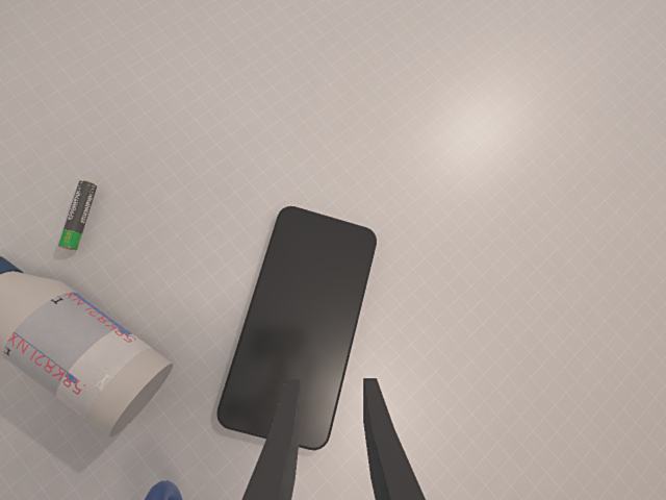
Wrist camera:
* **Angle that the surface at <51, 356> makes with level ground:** 8°
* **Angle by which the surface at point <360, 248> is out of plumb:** 90°
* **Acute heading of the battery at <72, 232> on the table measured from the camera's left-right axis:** 81°
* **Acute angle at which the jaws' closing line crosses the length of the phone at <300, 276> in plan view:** 74°
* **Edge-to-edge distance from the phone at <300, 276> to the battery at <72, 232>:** 114 mm
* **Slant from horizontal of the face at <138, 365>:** 45°
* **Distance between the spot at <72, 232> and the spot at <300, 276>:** 144 mm
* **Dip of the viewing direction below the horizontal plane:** 76°
